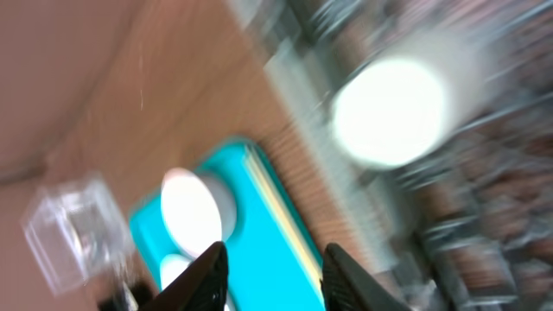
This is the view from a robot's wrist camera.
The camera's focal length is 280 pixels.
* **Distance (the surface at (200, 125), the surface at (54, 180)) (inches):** 27.5
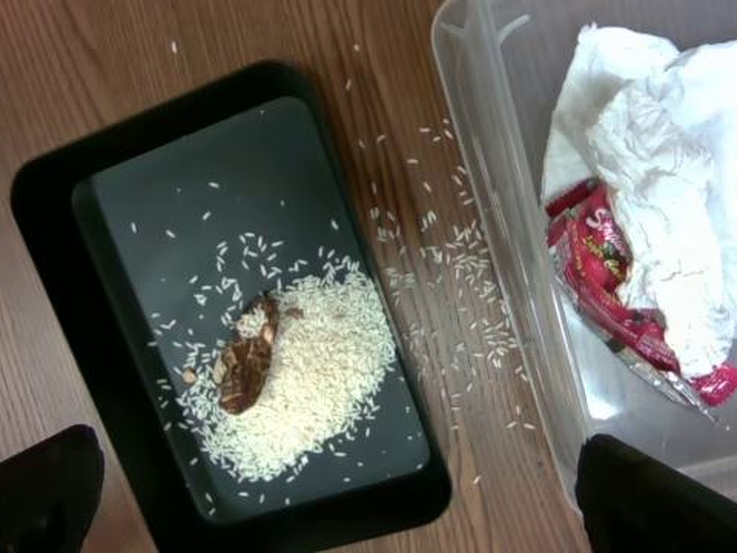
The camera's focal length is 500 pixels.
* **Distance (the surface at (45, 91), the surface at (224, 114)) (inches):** 4.7
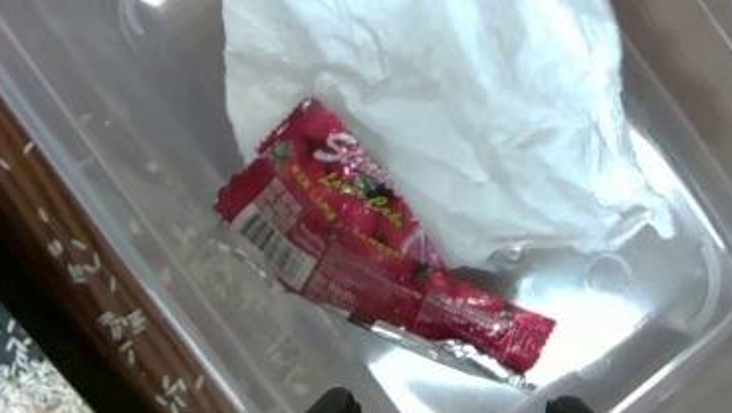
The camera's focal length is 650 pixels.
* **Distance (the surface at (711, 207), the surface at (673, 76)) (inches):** 2.4
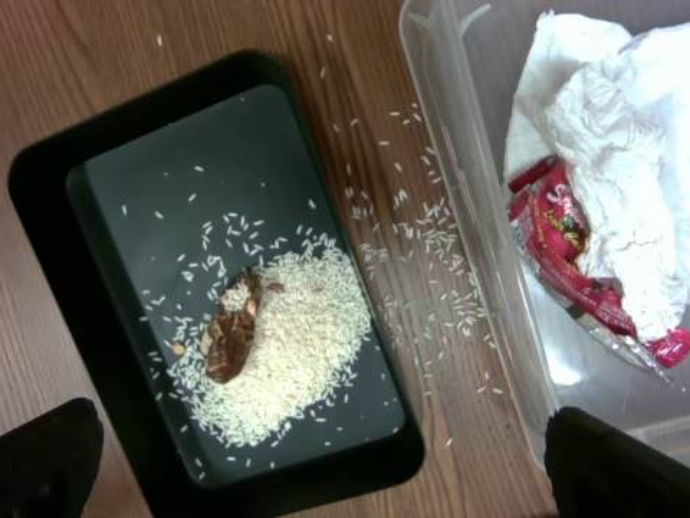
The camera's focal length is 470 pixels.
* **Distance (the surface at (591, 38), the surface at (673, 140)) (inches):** 2.8
